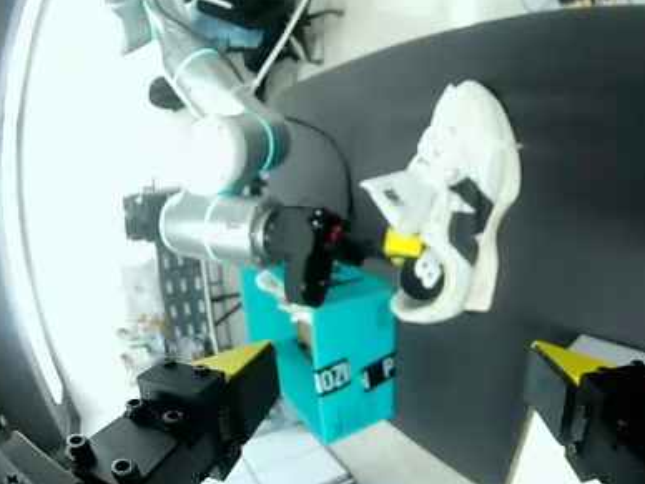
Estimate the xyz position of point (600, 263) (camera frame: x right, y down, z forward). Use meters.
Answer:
(0.272, 0.027, 0.269)

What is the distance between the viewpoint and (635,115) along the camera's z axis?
0.695ft

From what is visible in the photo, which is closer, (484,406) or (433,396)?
(484,406)

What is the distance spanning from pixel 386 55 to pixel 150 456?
60.0 centimetres

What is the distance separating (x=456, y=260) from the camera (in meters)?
0.354

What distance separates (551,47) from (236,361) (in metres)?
0.403

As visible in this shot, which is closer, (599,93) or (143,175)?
(599,93)

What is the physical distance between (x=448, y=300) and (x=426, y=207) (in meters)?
0.106

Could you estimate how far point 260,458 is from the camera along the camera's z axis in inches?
112.33

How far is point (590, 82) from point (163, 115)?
3.224 meters

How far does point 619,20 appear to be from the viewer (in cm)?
19.8

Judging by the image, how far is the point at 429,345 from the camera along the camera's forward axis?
20.32 inches

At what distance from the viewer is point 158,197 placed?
2508 millimetres

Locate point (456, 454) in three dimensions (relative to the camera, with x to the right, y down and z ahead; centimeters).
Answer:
(20.4, 37.3, 49.2)

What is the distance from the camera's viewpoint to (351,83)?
62.0 cm

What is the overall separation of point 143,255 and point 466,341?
3128 mm

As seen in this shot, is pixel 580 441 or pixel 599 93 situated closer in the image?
pixel 580 441

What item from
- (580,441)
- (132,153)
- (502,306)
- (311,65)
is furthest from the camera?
(132,153)

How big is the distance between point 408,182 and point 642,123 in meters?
0.254

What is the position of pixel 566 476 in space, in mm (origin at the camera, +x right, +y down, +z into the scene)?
(214, 240, 223)

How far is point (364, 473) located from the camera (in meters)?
2.438

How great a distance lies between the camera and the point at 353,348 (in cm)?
54.8

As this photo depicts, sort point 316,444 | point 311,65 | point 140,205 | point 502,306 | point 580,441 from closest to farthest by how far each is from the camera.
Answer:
point 580,441 < point 502,306 < point 311,65 < point 140,205 < point 316,444
